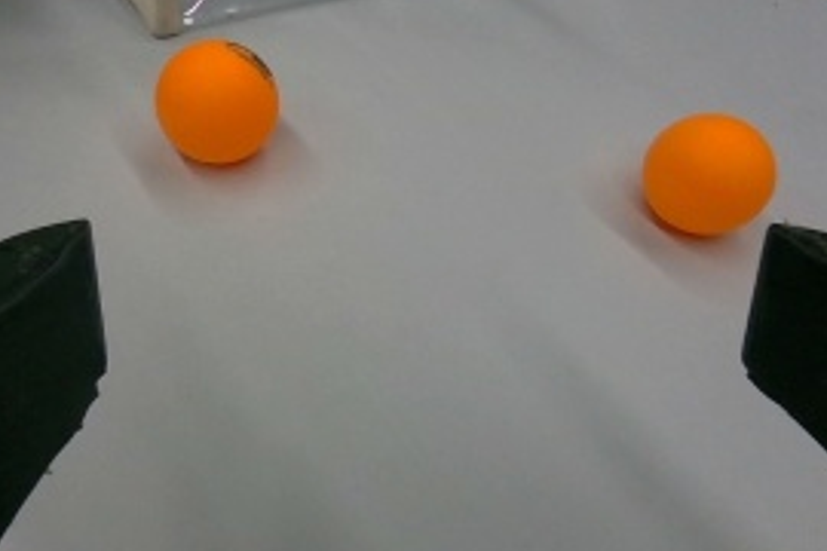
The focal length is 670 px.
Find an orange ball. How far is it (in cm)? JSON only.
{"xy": [215, 90], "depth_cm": 20.3}
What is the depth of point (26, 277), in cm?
7.0
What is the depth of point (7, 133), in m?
0.228
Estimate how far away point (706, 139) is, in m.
0.209
